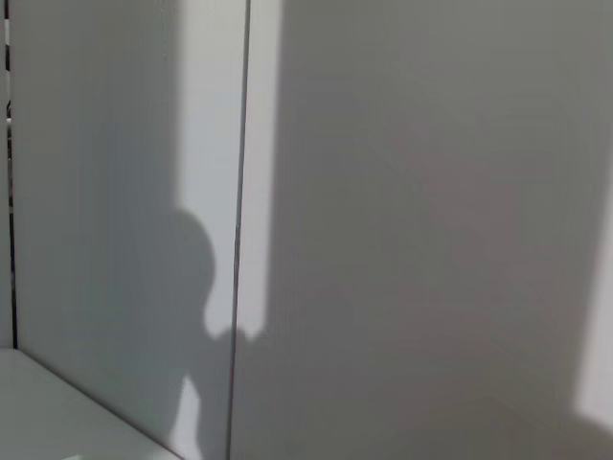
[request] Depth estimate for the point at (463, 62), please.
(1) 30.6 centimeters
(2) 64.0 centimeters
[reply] (1)
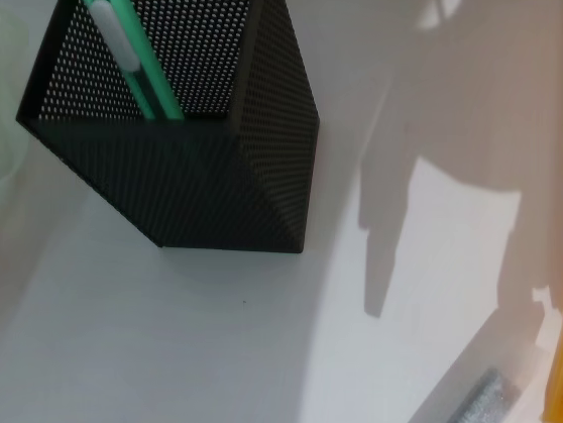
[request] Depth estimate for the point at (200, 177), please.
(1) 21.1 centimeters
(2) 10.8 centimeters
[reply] (1)
